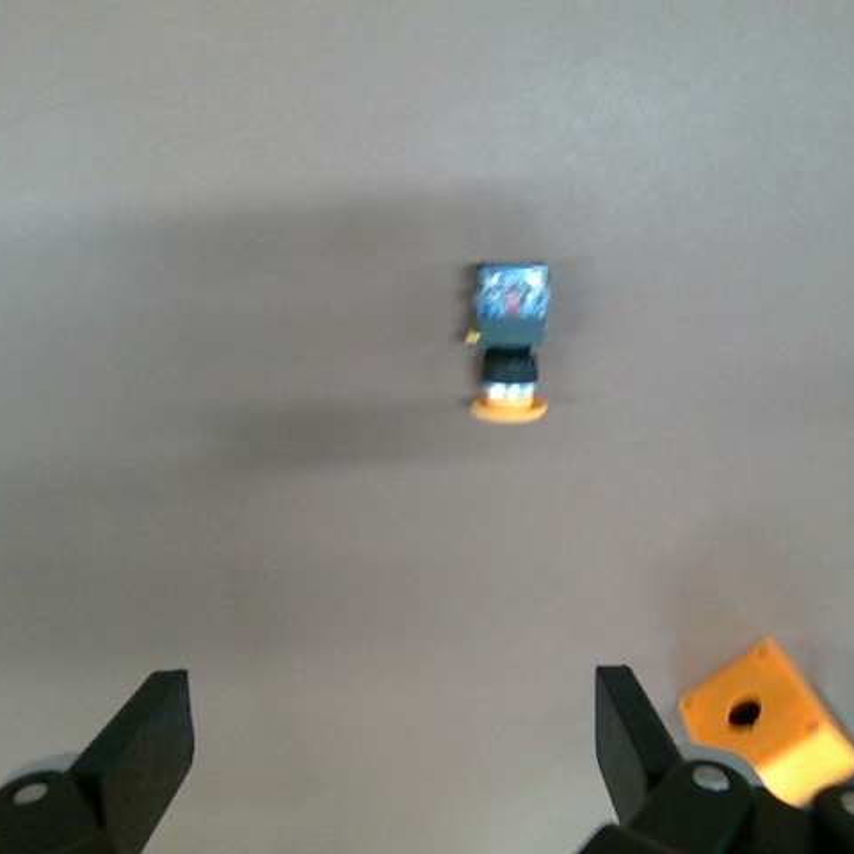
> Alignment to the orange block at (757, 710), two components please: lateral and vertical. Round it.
Shift it 0.20 meters right and 0.13 meters down.
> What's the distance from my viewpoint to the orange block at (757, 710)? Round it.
0.40 meters or so.
